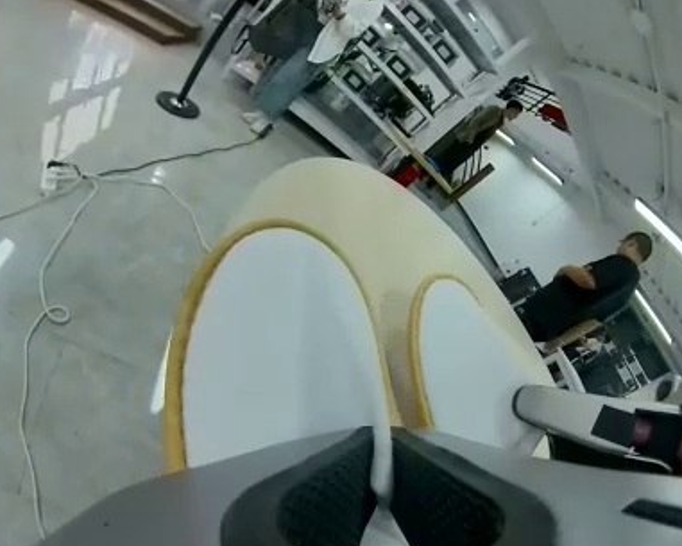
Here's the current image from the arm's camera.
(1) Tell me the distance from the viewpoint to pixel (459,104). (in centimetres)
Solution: 275.4 cm.
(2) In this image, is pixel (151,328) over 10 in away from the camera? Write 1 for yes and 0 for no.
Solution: 1
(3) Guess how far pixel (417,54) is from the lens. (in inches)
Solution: 89.9 in.
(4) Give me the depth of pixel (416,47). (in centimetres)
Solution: 224.7 cm.
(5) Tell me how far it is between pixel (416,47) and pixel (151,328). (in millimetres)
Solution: 3129 mm.
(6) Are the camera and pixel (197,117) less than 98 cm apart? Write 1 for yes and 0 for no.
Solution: 0
